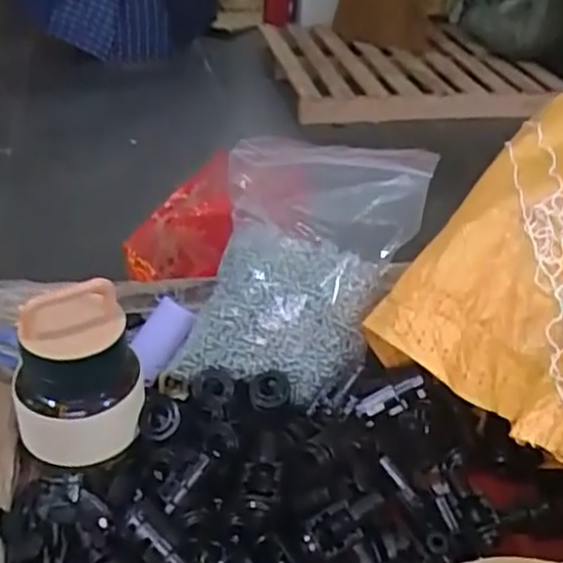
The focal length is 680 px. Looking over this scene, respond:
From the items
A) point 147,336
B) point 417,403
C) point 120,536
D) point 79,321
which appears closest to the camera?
point 120,536

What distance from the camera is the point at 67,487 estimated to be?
42.4 cm

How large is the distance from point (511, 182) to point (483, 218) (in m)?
0.030

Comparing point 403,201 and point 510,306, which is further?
point 403,201

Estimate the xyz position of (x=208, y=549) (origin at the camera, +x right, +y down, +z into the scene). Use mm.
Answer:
(-43, 159, 411)

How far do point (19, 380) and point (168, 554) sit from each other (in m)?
0.136

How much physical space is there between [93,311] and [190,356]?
0.086 meters

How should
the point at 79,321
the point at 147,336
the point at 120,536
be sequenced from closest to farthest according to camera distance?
the point at 120,536
the point at 79,321
the point at 147,336

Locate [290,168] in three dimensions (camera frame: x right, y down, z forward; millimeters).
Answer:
(7, -82, 491)

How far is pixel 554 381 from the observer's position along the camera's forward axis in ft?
1.250

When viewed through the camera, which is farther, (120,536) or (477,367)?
(477,367)

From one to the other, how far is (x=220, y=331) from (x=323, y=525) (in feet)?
0.482

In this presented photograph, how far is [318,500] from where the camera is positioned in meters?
0.404

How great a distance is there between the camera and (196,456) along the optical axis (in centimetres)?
40.6

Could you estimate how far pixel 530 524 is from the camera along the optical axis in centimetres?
43.6

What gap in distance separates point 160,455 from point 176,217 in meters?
0.476

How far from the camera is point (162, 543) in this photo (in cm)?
38.3

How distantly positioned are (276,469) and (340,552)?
58 mm

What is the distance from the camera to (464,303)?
0.446 meters

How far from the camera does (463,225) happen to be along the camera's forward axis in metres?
0.456

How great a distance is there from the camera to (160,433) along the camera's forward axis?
44.0 cm

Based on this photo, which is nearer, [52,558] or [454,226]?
[52,558]

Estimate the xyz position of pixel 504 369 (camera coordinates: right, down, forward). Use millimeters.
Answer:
(139, 55, 426)
